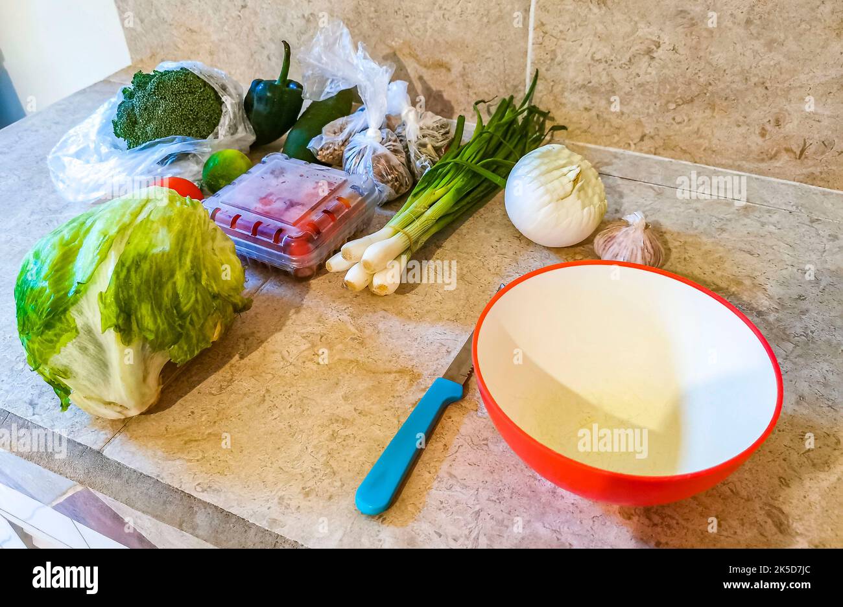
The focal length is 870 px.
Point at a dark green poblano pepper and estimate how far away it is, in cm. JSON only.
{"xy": [273, 103], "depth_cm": 92.7}
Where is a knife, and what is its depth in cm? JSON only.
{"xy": [413, 436], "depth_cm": 62.4}
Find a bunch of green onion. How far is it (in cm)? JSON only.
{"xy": [445, 192], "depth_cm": 80.9}
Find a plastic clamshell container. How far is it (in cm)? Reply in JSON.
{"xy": [294, 212], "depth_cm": 77.1}
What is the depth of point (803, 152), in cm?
83.6
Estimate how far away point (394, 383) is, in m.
0.678
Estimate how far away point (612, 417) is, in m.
0.654
